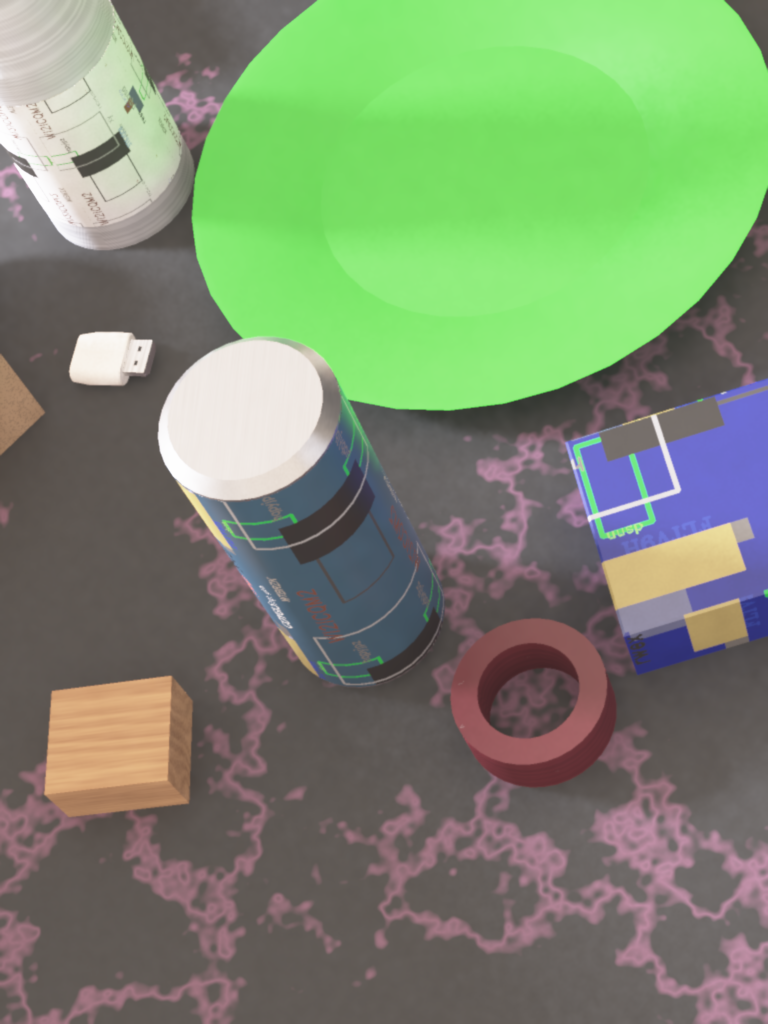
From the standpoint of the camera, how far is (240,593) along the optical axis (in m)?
0.691

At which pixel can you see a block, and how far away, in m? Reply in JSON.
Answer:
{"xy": [119, 747], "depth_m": 0.651}

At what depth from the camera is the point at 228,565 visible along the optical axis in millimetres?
698

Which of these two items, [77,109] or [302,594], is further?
[77,109]

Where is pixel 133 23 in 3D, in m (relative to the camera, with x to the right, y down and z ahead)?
(-0.103, -0.201, 0.837)

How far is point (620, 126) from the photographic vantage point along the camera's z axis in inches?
29.18

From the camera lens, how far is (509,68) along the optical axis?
76.8 cm

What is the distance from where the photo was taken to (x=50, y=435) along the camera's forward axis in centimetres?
74.5

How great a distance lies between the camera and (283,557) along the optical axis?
1.903 feet

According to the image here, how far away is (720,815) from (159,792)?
0.177 metres

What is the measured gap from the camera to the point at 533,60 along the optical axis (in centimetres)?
76.7

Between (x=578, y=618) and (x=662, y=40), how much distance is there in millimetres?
230

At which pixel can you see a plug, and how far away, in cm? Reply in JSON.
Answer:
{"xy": [110, 358], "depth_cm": 74.4}

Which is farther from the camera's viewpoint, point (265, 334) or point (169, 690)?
point (265, 334)

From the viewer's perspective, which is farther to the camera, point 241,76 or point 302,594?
point 241,76

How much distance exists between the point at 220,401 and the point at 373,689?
13.7cm

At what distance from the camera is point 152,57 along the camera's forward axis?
825mm

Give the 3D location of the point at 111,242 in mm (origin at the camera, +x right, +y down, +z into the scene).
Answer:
(-104, -103, 777)

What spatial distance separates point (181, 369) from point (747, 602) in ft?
0.786
